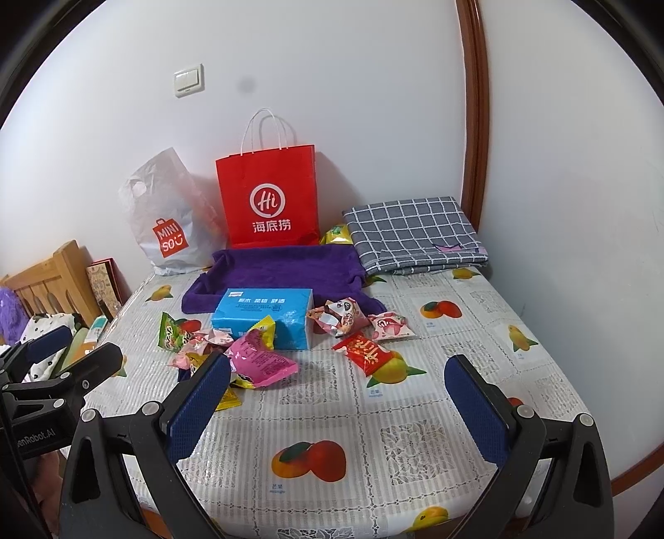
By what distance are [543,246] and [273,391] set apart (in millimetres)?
629

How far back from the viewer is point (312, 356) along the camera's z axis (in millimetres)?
372

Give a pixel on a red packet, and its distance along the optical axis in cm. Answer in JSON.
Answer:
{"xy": [365, 353], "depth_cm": 34.7}

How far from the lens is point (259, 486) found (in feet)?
0.666

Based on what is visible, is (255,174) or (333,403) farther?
(255,174)

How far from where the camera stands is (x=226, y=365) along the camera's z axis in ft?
0.339

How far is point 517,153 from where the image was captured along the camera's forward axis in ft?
1.530

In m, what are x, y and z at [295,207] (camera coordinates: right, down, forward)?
(-0.097, -0.174, 0.574)

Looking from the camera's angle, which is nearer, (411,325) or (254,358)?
(254,358)

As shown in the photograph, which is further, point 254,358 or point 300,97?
point 300,97

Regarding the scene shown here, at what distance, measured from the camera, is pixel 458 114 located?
1.861 ft

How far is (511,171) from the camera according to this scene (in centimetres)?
50.9

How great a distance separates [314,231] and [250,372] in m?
0.399

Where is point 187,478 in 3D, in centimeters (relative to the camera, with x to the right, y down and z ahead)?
(-17.5, 23.0, 19.5)

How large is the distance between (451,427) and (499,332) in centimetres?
20.8

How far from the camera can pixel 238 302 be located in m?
0.390

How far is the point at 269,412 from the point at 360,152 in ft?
2.072

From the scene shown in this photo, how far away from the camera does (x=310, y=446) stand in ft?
0.819
